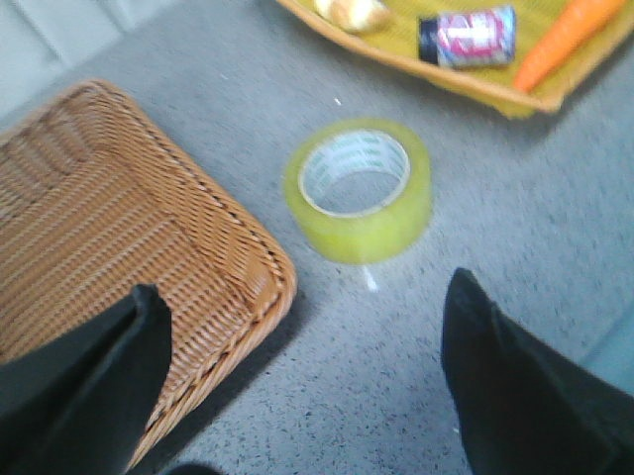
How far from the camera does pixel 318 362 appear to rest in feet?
1.102

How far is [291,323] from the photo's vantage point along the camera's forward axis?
1.169ft

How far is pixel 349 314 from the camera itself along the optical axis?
0.350 m

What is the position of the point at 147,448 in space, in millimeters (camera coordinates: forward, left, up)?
(269, 94, -128)

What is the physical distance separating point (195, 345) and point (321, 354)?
0.091 metres

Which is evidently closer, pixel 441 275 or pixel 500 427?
pixel 500 427

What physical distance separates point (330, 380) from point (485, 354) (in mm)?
250

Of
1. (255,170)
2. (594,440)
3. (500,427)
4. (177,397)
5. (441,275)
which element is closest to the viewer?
(594,440)

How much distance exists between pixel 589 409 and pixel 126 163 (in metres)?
0.470

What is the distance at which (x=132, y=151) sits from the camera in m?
0.453

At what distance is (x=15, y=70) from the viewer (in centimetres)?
57.8

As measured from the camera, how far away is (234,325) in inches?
13.88

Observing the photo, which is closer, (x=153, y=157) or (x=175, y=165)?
(x=175, y=165)

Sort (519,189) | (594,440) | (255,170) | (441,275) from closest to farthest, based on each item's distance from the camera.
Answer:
1. (594,440)
2. (441,275)
3. (519,189)
4. (255,170)

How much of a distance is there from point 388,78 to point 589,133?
0.182 m

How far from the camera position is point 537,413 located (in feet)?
0.252

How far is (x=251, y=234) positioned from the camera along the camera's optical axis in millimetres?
326

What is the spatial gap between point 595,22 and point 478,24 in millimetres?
92

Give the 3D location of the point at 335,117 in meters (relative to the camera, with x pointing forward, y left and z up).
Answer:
(0.461, -0.016, 0.093)

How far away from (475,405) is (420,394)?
0.228 metres

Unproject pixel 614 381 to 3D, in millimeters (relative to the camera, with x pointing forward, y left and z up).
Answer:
(285, -173, -97)

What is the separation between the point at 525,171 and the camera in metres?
0.377
